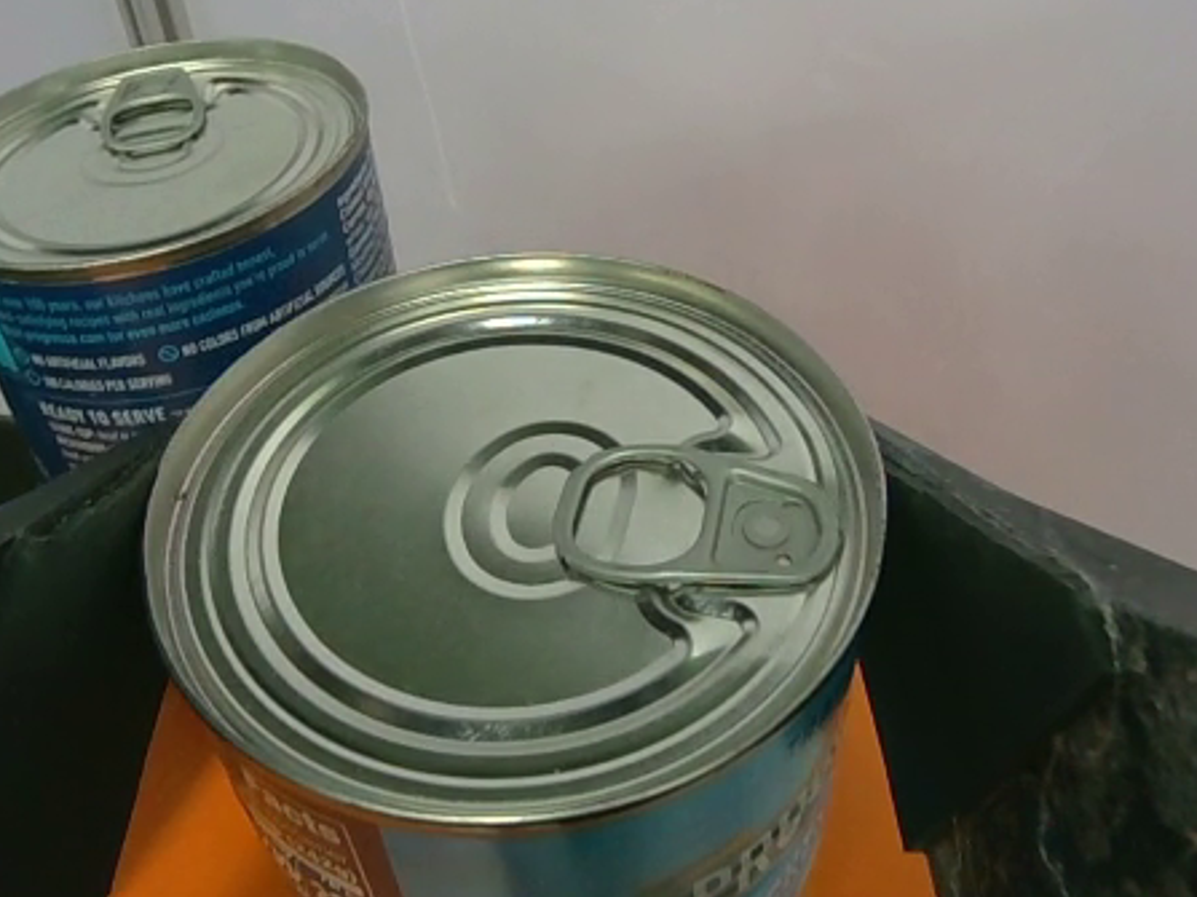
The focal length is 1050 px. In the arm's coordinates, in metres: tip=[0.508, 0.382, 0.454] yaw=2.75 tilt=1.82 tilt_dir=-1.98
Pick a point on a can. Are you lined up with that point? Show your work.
Can: pixel (515, 539)
Going straight down, the gripper lands at: (516, 434)
Offset right in the image ≈ 0.002 m
Offset up in the image ≈ -0.034 m
Image right, in the arm's axes = (cos(yaw), sin(yaw)) = (cos(2.75), sin(2.75)) = (-0.924, 0.382)
Image up, in the arm's axes = (-sin(yaw), cos(yaw)) = (-0.382, -0.924)
Move = offset right × image right + offset up × image up = 0.002 × (-0.924, 0.382) + (-0.034) × (-0.382, -0.924) = (0.011, 0.032) m
New position = tip + move = (0.508, 0.382) + (0.011, 0.032) = (0.519, 0.414) m
Length of the move = √(0.011² + 0.032²) = 0.034 m
Lined up (within 0.02 m)? 0.034 ≥ 0.02, so no
